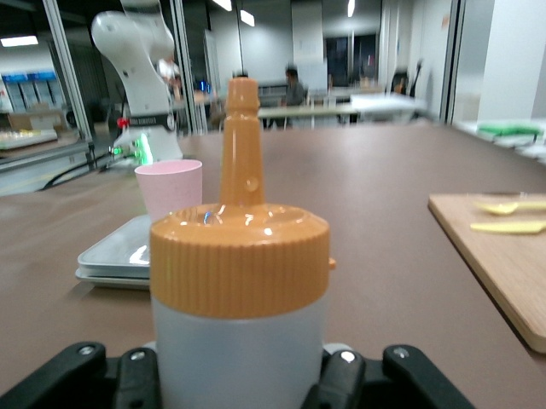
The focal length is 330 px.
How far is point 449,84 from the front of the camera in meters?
1.431

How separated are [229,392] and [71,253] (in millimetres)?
467

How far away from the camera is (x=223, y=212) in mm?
92

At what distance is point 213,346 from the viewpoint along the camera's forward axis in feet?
0.262

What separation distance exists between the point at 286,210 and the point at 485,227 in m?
0.423

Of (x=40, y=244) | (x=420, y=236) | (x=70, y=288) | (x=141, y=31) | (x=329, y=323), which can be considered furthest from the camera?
(x=141, y=31)

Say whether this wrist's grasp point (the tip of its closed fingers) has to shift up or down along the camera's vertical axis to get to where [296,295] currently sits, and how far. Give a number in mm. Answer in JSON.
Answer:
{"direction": "up", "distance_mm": 37}

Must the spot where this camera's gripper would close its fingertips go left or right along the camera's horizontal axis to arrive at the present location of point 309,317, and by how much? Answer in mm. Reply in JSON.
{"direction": "right", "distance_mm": 20}

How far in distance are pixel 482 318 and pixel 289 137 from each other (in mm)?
1079

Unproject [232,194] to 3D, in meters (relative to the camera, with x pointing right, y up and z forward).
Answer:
(-0.012, 0.003, 0.094)

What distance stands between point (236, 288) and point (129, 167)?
966 mm

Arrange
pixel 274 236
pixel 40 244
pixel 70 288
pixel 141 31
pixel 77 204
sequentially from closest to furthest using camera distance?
pixel 274 236 < pixel 70 288 < pixel 40 244 < pixel 77 204 < pixel 141 31

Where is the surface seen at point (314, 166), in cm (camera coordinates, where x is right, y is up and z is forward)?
(10.0, 10.0, 84.3)

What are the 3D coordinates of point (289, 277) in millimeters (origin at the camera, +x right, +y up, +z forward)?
(4, -18, 82)

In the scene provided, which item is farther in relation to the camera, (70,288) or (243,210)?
(70,288)

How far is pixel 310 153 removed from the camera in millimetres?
994

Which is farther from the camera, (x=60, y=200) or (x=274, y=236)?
(x=60, y=200)

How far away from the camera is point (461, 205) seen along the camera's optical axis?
19.59 inches

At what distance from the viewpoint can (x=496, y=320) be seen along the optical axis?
0.944ft

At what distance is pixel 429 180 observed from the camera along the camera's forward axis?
68.4cm

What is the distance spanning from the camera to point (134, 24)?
2.629 feet

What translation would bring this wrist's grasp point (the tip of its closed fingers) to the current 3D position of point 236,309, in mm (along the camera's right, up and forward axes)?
(2, 35, -85)

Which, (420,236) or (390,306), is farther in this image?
(420,236)

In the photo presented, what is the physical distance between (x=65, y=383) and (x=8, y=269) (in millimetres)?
443

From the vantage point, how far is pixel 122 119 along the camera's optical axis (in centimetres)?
95.9

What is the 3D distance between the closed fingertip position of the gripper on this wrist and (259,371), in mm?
85
